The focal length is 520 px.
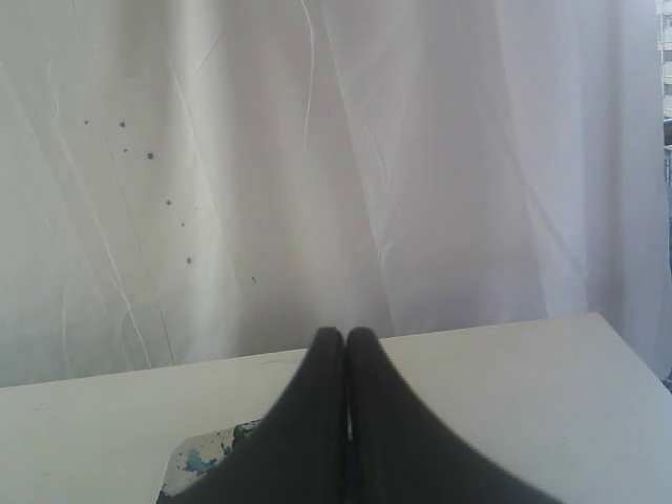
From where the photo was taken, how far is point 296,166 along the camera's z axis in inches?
32.40

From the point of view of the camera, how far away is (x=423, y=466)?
0.217ft

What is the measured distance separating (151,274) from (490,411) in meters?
0.600

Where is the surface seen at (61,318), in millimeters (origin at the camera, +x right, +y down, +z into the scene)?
(-498, 163, 950)

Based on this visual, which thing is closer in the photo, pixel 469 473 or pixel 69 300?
pixel 469 473

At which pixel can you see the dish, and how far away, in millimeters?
(201, 462), 590 millimeters

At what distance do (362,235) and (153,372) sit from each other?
0.405m

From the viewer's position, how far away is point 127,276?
0.914 m

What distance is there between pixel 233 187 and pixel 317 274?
0.200 metres

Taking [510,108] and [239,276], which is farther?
[239,276]

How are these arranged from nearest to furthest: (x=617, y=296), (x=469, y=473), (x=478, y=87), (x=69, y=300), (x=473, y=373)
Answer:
(x=469, y=473) < (x=473, y=373) < (x=478, y=87) < (x=617, y=296) < (x=69, y=300)

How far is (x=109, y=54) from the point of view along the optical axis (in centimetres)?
81.6

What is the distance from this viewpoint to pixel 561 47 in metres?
0.736

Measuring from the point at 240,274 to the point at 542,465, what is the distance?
54.0 cm

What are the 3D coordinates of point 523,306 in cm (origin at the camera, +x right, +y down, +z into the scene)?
(30.7, 12.5, 84.7)

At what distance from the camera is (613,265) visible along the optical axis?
0.810 metres

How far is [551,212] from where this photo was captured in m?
0.801

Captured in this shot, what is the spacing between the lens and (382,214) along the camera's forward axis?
0.829 metres
